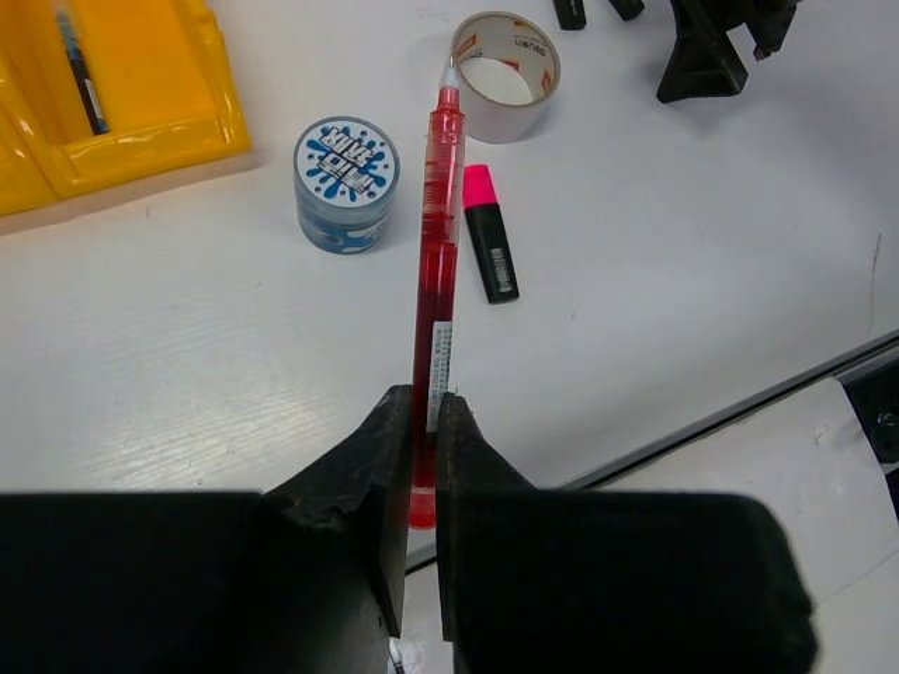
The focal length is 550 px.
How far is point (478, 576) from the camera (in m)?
0.031
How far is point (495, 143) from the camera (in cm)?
43.6
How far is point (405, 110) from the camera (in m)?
0.425
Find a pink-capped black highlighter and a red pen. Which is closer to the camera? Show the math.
Pink-capped black highlighter: pixel (479, 195), depth ≈ 40.7 cm
Red pen: pixel (444, 160), depth ≈ 13.5 cm
Compare the depths: 13.5 < 40.7
Closer: red pen
